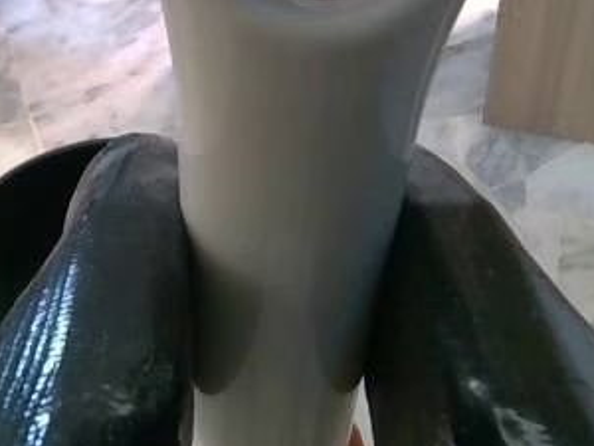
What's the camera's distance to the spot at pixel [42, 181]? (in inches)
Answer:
Maybe 35.6 inches.
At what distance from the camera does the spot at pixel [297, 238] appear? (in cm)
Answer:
Roughly 7.1 centimetres from the viewpoint.
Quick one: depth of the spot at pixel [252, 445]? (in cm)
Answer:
9.6 centimetres.
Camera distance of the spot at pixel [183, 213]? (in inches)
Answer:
About 3.0 inches from the camera.
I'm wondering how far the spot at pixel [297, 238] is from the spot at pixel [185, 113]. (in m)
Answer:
Just about 0.015 metres.
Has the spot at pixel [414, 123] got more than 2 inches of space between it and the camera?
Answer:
yes
